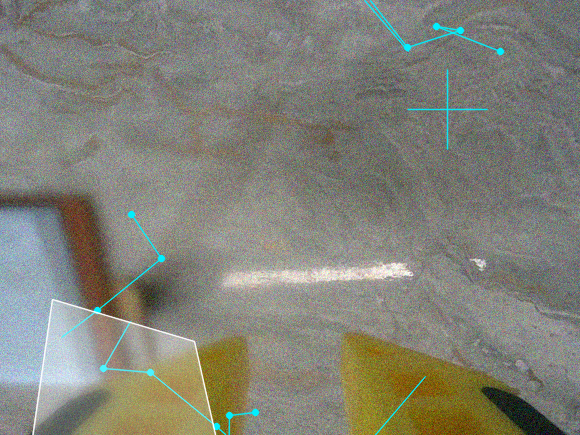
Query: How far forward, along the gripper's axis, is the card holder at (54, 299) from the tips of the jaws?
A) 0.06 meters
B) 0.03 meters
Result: A
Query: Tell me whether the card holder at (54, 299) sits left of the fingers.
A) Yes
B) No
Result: A
